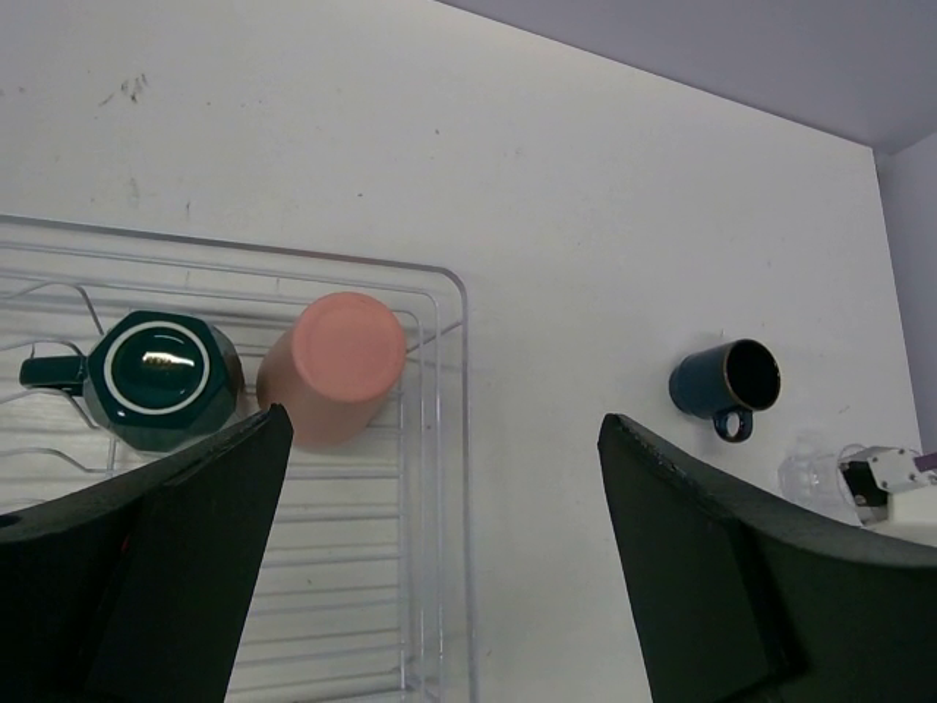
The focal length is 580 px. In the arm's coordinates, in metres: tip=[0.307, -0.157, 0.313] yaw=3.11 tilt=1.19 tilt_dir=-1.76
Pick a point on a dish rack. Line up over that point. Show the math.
Dish rack: at (362, 614)
Spot straight below the gripper: (305, 480)
Offset right in the image ≈ 0.049 m
Offset up in the image ≈ -0.094 m
Image right, in the arm's axes = (cos(yaw), sin(yaw)) = (cos(3.11), sin(3.11)) = (-1.000, 0.032)
Image up, in the arm's axes = (-sin(yaw), cos(yaw)) = (-0.032, -1.000)
Move = offset right · image right + offset up · image up = 0.049 · (-1.000, 0.032) + (-0.094) · (-0.032, -1.000) = (-0.046, 0.096) m
Target = tip + move = (0.307, -0.157) + (-0.046, 0.096) = (0.261, -0.061) m
Distance to move = √((-0.046)² + 0.096²) = 0.106 m
Already lined up (within 0.02 m)? 0.106 ≥ 0.02, so no
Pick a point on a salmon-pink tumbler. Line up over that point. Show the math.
Salmon-pink tumbler: at (333, 366)
Spot straight below the gripper: (305, 480)
Offset right in the image ≈ -0.008 m (measured parallel to the ground, though from here the point appears right of the landing spot)
Offset up in the image ≈ 0.049 m
Image right, in the arm's axes = (cos(yaw), sin(yaw)) = (cos(3.11), sin(3.11)) = (-1.000, 0.032)
Image up, in the arm's axes = (-sin(yaw), cos(yaw)) = (-0.032, -1.000)
Move = offset right · image right + offset up · image up = -0.008 · (-1.000, 0.032) + 0.049 · (-0.032, -1.000) = (0.006, -0.049) m
Target = tip + move = (0.307, -0.157) + (0.006, -0.049) = (0.313, -0.206) m
Distance to move = √(0.006² + (-0.049)²) = 0.049 m
Already lined up (within 0.02 m)? 0.049 ≥ 0.02, so no
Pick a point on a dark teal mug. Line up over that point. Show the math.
Dark teal mug: at (161, 381)
Spot straight below the gripper: (305, 480)
Offset right in the image ≈ -0.088 m
Offset up in the image ≈ 0.037 m
Image right, in the arm's axes = (cos(yaw), sin(yaw)) = (cos(3.11), sin(3.11)) = (-1.000, 0.032)
Image up, in the arm's axes = (-sin(yaw), cos(yaw)) = (-0.032, -1.000)
Move = offset right · image right + offset up · image up = -0.088 · (-1.000, 0.032) + 0.037 · (-0.032, -1.000) = (0.087, -0.040) m
Target = tip + move = (0.307, -0.157) + (0.087, -0.040) = (0.394, -0.197) m
Distance to move = √(0.087² + (-0.040)²) = 0.096 m
Already lined up (within 0.02 m)? 0.096 ≥ 0.02, so no
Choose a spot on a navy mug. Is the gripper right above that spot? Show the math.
Navy mug: at (726, 381)
Spot straight below the gripper: (305, 480)
Offset right in the image ≈ 0.325 m
Offset up in the image ≈ 0.088 m
Image right, in the arm's axes = (cos(yaw), sin(yaw)) = (cos(3.11), sin(3.11)) = (-1.000, 0.032)
Image up, in the arm's axes = (-sin(yaw), cos(yaw)) = (-0.032, -1.000)
Move = offset right · image right + offset up · image up = 0.325 · (-1.000, 0.032) + 0.088 · (-0.032, -1.000) = (-0.328, -0.078) m
Target = tip + move = (0.307, -0.157) + (-0.328, -0.078) = (-0.021, -0.235) m
Distance to move = √((-0.328)² + (-0.078)²) = 0.337 m
Lined up (within 0.02 m)? 0.337 ≥ 0.02, so no
